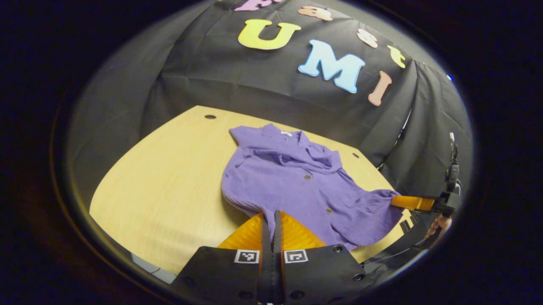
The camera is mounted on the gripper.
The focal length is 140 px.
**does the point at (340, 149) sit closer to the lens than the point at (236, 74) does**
Nope

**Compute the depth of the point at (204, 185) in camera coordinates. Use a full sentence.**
The point at (204, 185) is at a depth of 0.277 m.

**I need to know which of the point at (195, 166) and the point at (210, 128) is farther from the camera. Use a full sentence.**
Ranking the point at (195, 166) and the point at (210, 128) by depth, the farther comes out as the point at (210, 128).

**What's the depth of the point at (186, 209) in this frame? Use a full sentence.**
Measured from the camera, the point at (186, 209) is 0.209 m away.

